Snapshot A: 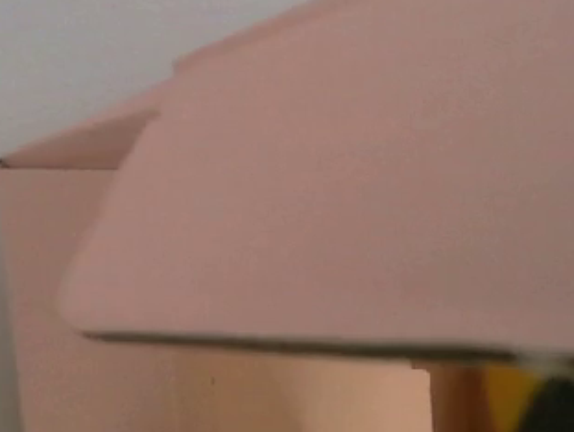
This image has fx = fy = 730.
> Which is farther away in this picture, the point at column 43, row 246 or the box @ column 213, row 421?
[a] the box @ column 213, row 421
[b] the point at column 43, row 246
b
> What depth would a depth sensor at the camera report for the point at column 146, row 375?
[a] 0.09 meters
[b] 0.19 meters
a
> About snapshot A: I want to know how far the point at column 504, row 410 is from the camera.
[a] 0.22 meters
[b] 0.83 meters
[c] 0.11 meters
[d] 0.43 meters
a
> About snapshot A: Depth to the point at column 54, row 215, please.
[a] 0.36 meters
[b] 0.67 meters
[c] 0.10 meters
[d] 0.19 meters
c
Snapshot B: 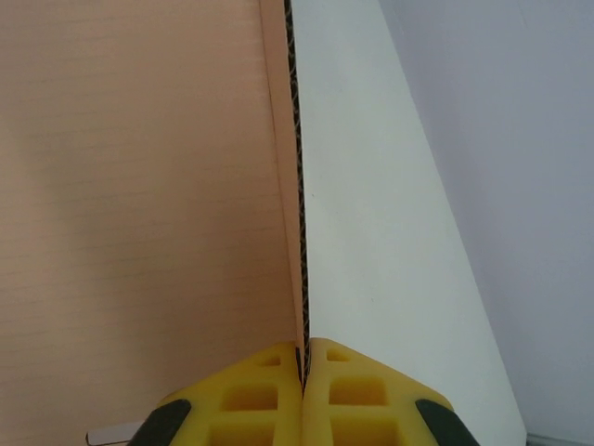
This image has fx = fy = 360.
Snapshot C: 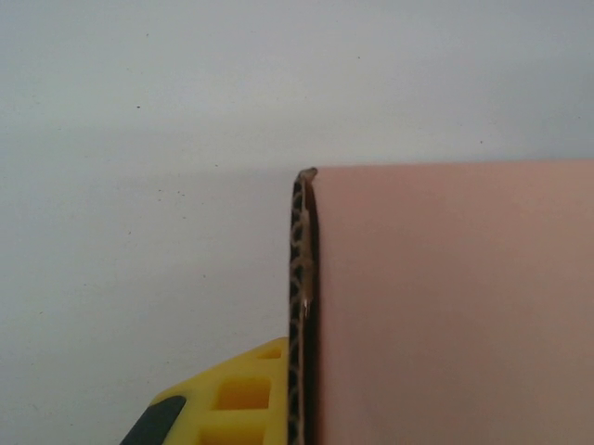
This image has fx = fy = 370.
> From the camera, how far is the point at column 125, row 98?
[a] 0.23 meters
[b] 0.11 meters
a
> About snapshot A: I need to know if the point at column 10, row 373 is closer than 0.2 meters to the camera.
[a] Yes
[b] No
a
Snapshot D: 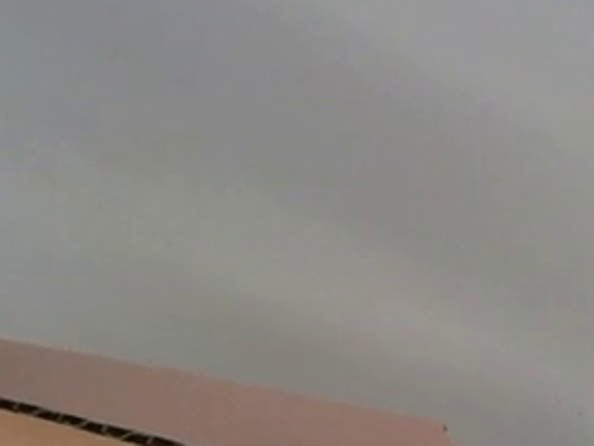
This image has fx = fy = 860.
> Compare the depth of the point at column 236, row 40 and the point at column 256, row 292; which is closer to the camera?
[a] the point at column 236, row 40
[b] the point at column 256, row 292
b
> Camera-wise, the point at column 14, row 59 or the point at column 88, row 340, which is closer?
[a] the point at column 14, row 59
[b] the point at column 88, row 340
b
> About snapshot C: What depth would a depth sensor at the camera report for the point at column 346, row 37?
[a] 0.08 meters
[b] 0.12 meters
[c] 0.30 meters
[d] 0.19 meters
c
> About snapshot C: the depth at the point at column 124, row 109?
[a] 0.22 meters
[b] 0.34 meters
a
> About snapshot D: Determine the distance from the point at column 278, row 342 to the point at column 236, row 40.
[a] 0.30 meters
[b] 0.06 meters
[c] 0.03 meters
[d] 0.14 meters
d
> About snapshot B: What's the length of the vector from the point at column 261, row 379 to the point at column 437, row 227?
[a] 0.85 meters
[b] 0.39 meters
b
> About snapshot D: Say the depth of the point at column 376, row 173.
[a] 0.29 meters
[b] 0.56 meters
a
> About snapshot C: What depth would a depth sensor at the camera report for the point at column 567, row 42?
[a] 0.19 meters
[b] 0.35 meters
b
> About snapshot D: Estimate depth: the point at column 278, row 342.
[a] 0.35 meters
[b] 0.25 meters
b
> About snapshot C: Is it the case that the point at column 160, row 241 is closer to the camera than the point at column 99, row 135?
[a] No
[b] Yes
b
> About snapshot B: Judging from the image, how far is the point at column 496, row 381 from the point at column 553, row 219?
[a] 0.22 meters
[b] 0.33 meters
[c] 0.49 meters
a
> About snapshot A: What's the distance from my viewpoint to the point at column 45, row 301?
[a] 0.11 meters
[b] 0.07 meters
a
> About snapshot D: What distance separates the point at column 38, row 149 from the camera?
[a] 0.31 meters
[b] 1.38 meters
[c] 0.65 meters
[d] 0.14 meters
a
